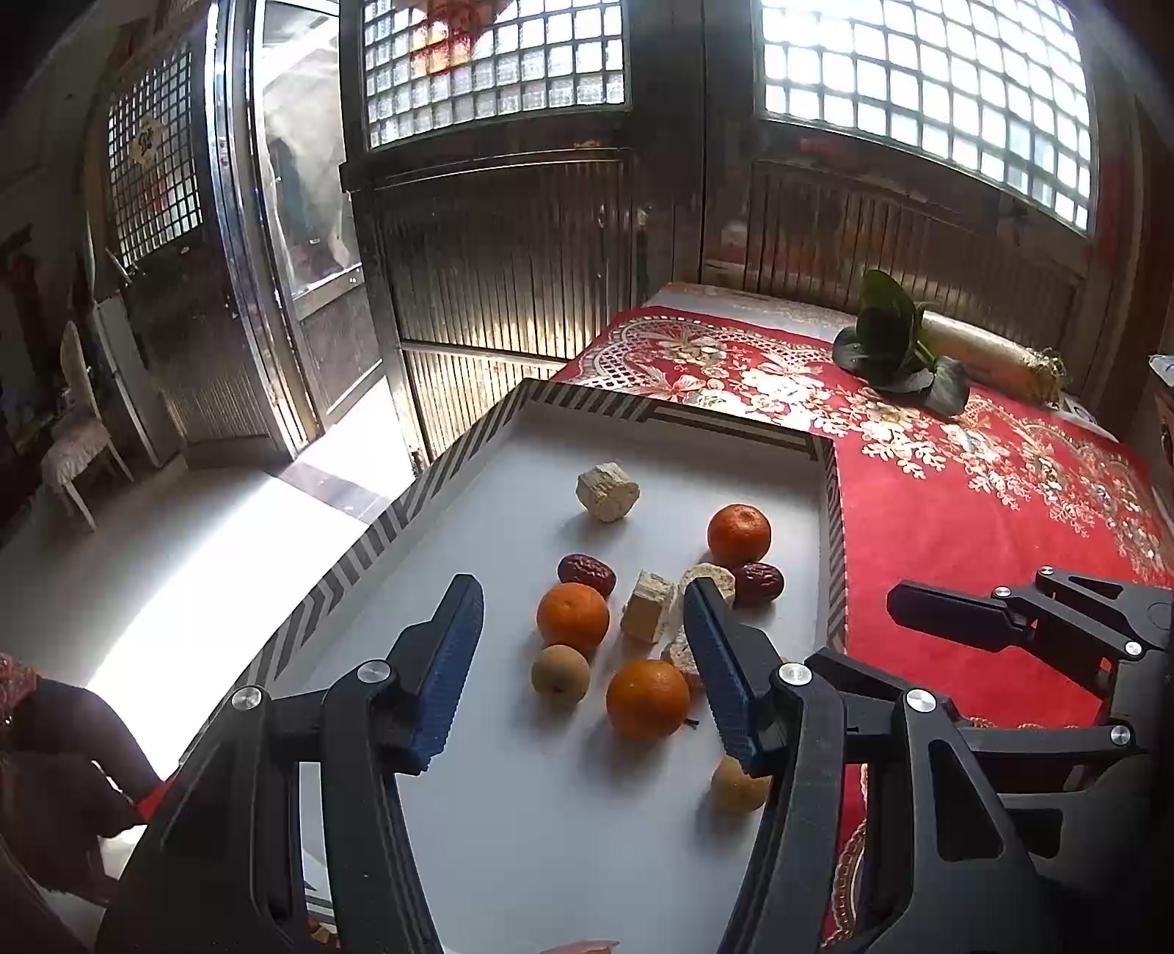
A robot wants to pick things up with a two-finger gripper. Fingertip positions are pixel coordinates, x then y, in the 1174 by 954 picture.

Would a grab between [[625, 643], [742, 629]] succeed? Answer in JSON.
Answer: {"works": false, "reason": "blocked"}

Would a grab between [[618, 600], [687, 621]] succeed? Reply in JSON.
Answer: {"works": true}

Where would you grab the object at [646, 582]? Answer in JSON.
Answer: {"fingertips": [[596, 618], [693, 616]]}

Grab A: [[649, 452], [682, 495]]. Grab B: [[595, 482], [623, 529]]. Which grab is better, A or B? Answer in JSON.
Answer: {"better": "B", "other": "misses"}

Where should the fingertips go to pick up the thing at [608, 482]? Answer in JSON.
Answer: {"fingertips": [[556, 487], [660, 524]]}

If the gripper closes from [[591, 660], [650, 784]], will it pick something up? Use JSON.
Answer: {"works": false, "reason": "blocked"}

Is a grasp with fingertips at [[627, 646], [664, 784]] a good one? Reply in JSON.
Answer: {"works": true}

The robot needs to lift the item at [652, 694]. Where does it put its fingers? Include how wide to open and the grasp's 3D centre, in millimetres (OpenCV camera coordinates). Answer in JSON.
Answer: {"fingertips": [[599, 677], [696, 744]], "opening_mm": 50, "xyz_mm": [26, 93, 164]}

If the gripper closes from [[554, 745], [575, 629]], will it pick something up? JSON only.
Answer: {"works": true}

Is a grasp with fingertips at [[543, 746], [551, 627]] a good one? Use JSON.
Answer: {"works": true}

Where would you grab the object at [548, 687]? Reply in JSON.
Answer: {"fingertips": [[544, 740], [577, 633]]}

